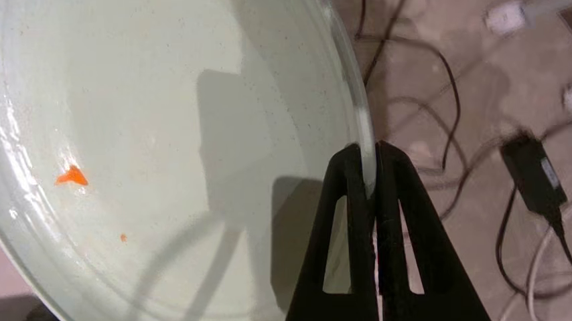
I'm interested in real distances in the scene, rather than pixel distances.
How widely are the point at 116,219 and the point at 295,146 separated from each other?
0.108 metres

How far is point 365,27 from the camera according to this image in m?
0.592

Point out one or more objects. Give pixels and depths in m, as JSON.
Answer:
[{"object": "dish", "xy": [125, 133], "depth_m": 0.204}]

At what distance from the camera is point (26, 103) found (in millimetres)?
212

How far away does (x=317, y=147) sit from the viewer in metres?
0.155

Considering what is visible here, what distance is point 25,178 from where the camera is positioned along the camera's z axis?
22.1 cm

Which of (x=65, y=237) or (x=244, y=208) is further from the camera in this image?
(x=65, y=237)

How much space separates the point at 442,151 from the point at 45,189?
52.2 cm

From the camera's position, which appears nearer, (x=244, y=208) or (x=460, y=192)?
(x=244, y=208)

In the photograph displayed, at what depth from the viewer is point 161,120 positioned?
0.194 metres

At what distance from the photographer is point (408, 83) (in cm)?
60.1

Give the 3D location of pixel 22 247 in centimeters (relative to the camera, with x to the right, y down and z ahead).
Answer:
(-12.4, 4.2, 21.8)

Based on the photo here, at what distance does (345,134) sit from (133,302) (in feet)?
0.471

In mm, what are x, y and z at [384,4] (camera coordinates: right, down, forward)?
(135, -215, 588)

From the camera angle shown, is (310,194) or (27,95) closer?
(310,194)

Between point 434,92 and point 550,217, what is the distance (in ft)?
0.845

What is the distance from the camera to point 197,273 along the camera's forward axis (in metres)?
0.204

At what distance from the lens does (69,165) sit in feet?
0.717
